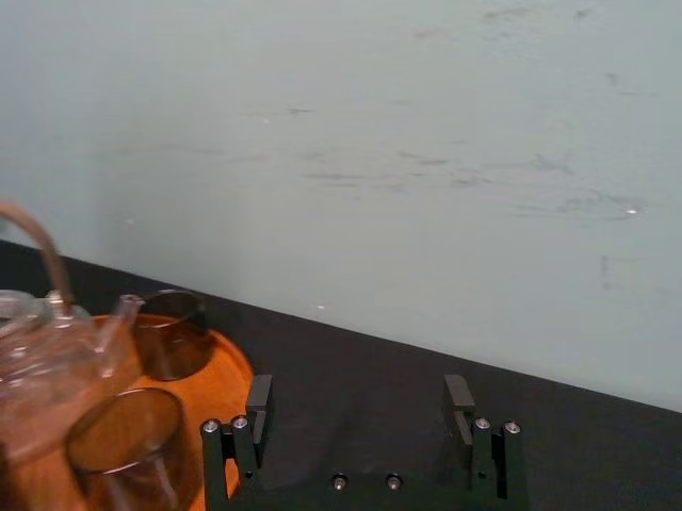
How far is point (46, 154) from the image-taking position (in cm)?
61.4

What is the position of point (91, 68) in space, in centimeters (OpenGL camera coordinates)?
(-30.6, 23.5, -50.5)

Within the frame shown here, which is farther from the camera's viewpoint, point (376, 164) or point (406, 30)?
point (376, 164)

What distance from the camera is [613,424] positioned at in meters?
0.32

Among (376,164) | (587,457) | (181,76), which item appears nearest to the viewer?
(587,457)

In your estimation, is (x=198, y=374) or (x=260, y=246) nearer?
(x=198, y=374)

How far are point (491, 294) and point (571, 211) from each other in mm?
98

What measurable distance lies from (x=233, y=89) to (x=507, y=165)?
27.5cm

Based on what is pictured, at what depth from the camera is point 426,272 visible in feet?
1.31

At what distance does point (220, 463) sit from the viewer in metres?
0.14

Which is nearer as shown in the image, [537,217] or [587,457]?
[587,457]

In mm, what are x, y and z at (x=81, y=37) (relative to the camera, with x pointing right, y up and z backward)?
(-310, 266, -492)

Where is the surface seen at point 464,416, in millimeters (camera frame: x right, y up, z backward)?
(46, -59, -158)

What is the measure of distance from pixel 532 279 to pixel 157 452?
30.7cm

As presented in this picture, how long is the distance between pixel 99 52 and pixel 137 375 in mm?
379

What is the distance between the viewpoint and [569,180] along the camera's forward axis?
1.036 feet

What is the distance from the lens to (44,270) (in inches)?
25.31

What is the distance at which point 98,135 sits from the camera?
1.781 ft

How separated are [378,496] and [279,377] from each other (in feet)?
0.92

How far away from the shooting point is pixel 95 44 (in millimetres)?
486

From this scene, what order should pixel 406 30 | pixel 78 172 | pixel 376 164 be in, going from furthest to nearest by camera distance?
pixel 78 172 > pixel 376 164 > pixel 406 30

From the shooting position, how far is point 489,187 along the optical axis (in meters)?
0.34

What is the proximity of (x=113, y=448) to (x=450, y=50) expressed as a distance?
0.37 m
